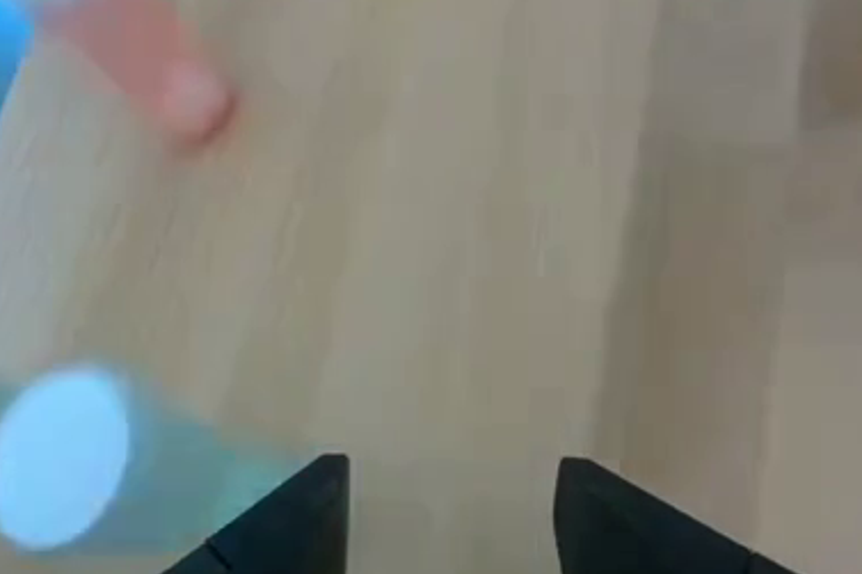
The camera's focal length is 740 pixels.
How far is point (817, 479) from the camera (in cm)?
25.6
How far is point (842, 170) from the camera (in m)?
0.28
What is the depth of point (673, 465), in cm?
27.4
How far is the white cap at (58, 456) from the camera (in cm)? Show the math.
Actual size ≈ 2.5 cm
Opposite edges: (58, 371), (58, 545)
Size in pixels = 545 - 371 = 174 px
Distance from the camera = focal length * actual size / size in pixels = 740 * 2.5 / 174 = 10.6 cm
